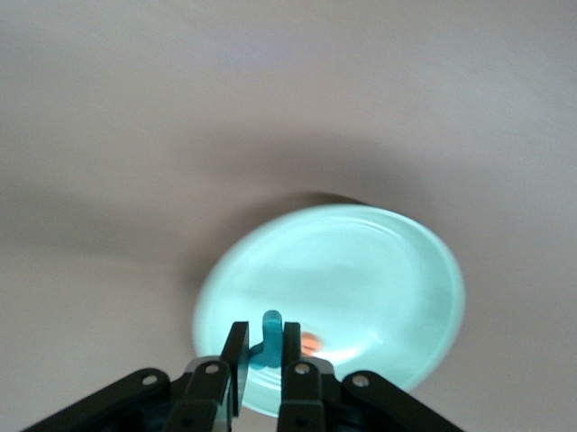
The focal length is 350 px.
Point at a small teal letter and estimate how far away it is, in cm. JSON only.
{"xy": [270, 336], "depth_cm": 14.7}
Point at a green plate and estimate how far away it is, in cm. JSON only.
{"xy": [387, 260], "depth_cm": 26.7}
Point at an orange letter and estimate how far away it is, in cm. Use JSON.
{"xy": [310, 343], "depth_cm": 28.7}
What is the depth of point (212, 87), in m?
0.210
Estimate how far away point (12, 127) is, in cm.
20.4
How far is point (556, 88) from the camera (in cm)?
23.8
